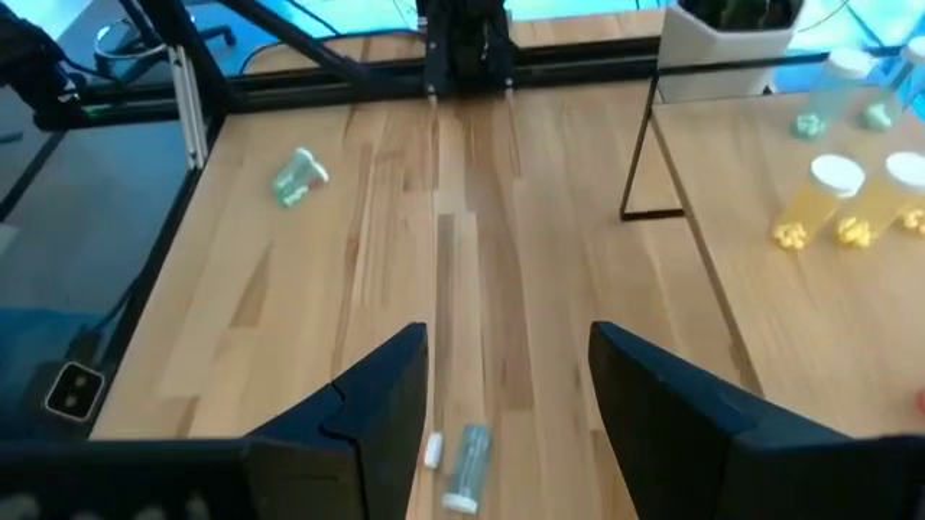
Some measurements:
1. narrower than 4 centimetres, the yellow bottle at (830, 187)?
yes
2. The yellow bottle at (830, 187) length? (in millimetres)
63 millimetres
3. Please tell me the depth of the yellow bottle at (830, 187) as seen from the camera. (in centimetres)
25.6 centimetres
